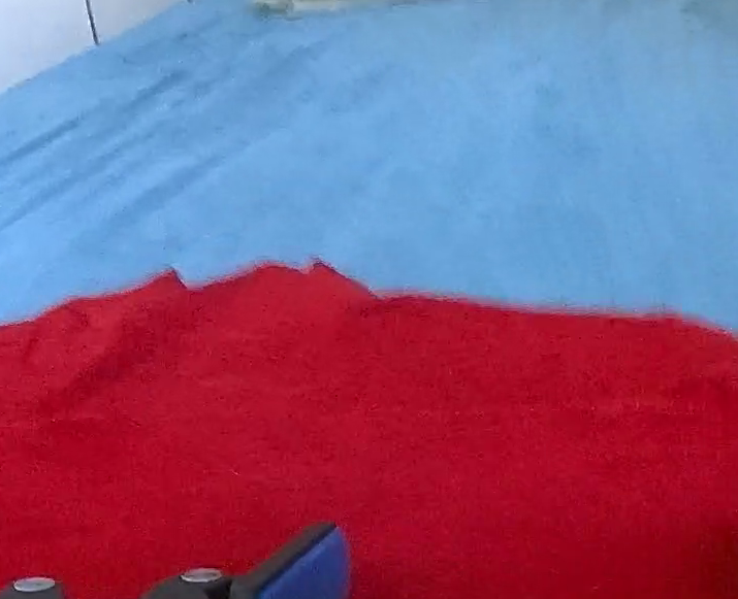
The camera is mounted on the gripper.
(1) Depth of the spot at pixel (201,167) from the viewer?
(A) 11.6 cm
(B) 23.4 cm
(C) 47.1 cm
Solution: C
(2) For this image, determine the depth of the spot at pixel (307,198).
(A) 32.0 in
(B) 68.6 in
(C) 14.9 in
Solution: C
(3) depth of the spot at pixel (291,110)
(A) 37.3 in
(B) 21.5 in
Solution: B
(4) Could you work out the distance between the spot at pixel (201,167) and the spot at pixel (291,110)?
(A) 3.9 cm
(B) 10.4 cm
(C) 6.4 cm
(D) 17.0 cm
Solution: B
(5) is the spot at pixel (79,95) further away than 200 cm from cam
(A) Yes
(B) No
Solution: B
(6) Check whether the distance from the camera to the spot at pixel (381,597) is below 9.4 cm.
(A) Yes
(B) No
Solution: B
